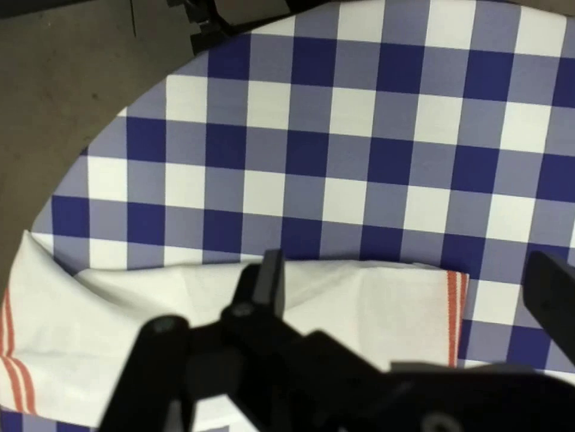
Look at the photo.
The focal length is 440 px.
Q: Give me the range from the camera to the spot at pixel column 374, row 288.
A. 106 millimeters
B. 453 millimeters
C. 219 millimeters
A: B
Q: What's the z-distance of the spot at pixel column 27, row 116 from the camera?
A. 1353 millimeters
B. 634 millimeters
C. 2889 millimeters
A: A
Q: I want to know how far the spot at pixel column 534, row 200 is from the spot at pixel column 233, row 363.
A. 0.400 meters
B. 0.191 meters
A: A
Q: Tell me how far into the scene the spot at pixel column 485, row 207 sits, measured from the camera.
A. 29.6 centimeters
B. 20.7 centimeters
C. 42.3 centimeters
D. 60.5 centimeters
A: C
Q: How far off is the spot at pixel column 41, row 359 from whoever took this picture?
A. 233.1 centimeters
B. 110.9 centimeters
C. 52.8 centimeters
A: C
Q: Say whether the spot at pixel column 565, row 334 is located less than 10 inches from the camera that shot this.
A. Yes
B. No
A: A
